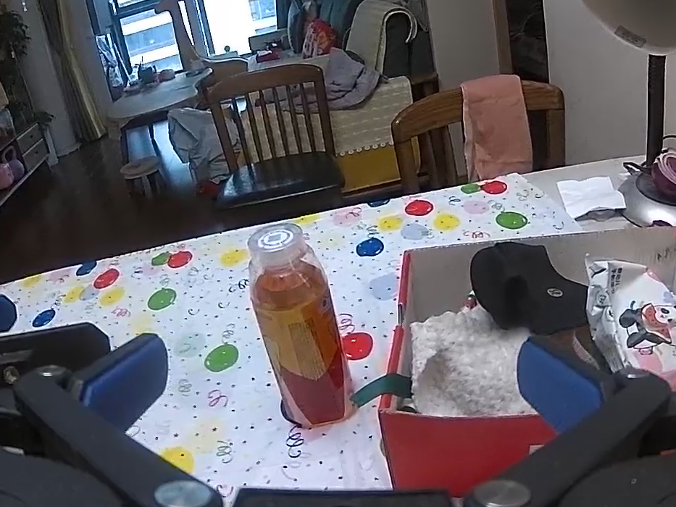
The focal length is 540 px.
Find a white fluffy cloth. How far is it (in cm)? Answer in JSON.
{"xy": [458, 358], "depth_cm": 39.2}
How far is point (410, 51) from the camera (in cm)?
226.6
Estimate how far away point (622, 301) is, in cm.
36.3
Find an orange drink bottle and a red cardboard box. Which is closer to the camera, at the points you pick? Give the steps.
Orange drink bottle: pixel (301, 329), depth ≈ 42.6 cm
Red cardboard box: pixel (451, 438), depth ≈ 33.3 cm
Depths: 33.3 < 42.6
Answer: red cardboard box
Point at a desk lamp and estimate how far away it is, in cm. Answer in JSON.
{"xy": [654, 47], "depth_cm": 50.0}
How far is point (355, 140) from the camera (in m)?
2.19
